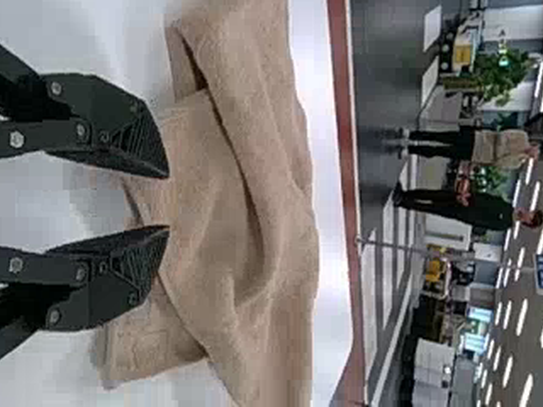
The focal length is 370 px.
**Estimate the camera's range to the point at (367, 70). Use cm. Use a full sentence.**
Looking through the camera, the point at (367, 70) is about 340.0 cm away.

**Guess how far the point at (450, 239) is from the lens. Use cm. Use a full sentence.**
The point at (450, 239) has a depth from the camera of 715.0 cm.

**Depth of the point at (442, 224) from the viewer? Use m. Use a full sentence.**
The camera is separated from the point at (442, 224) by 7.257 m.

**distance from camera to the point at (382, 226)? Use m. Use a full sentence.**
The distance from the camera to the point at (382, 226) is 4.759 m.

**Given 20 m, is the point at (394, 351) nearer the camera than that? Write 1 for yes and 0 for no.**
1

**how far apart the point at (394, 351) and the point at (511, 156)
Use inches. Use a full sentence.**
Measured in 3D, the distance from the point at (394, 351) to the point at (511, 156) is 173.9 in.

